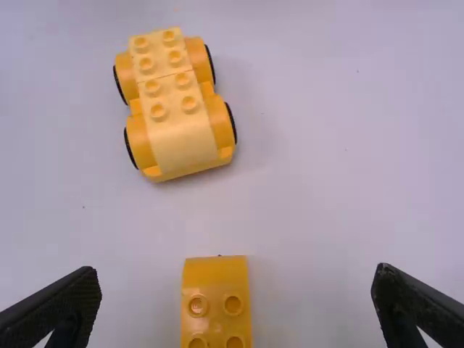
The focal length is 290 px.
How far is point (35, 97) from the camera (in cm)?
19.7
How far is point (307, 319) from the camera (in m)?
0.144
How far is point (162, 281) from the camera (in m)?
0.151
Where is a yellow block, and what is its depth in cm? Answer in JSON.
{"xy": [214, 302], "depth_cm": 12.3}
